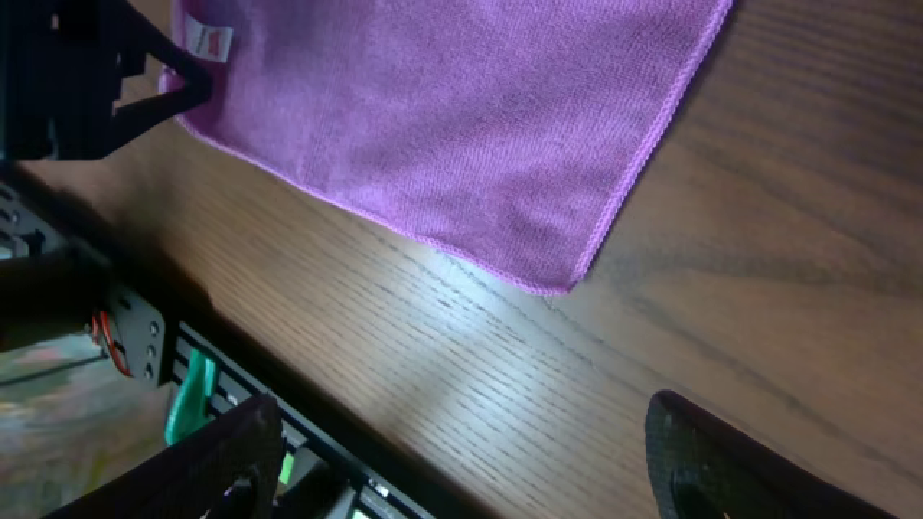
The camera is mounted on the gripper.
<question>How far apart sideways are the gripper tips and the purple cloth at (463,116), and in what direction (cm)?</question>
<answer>right by 0.2</answer>
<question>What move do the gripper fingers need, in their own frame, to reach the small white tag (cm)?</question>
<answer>left by 14.7, then up by 7.5, then forward by 22.4</answer>
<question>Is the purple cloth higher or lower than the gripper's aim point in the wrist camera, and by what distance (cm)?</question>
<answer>up by 4.0</answer>
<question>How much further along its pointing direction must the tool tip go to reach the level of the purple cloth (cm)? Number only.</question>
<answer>15.6</answer>
